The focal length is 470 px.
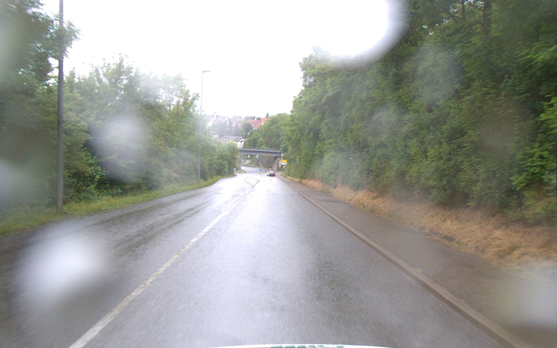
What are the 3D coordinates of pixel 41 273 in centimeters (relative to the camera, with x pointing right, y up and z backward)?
(-355, -142, -688)

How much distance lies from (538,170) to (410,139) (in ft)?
27.5

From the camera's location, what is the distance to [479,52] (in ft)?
36.8

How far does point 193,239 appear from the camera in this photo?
10.5 metres

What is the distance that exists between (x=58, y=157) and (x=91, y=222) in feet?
15.0

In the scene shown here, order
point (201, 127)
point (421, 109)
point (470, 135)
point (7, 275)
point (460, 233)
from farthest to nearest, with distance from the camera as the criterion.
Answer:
point (201, 127)
point (421, 109)
point (470, 135)
point (460, 233)
point (7, 275)

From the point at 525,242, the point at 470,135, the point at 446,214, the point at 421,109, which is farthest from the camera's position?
the point at 421,109

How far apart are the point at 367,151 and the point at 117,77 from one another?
13.5 meters

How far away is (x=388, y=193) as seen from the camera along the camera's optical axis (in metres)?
19.6

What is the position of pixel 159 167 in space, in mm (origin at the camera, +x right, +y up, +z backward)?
(-8287, 222, -31310)

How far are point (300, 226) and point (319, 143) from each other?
120ft

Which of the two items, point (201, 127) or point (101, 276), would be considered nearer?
point (101, 276)

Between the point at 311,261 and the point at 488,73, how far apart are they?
694 cm

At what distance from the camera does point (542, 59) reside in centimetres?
891

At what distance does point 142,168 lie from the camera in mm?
28206

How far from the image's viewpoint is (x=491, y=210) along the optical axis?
11750 mm

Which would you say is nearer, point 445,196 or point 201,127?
point 445,196

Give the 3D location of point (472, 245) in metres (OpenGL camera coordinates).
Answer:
(4.19, -1.58, -10.40)

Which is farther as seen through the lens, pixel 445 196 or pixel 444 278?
pixel 445 196

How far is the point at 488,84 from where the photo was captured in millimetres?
11772

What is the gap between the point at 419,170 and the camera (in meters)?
16.3

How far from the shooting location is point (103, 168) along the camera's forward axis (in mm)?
24111

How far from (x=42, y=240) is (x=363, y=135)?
58.8 feet
